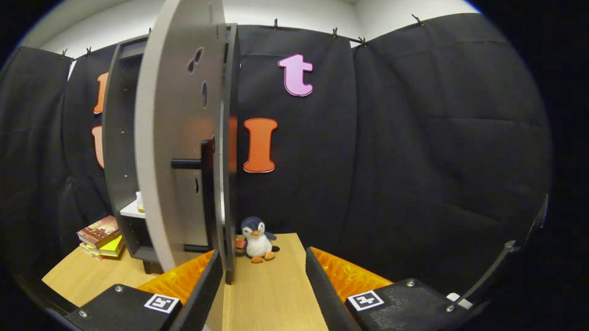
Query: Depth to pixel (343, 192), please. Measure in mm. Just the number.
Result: 1246
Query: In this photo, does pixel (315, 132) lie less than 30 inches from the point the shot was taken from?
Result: no
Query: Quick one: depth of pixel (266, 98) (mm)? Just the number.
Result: 1055
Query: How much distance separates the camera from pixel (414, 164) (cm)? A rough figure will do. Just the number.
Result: 88
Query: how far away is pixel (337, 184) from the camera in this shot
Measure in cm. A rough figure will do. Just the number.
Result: 123
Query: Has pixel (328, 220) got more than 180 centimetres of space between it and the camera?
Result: no
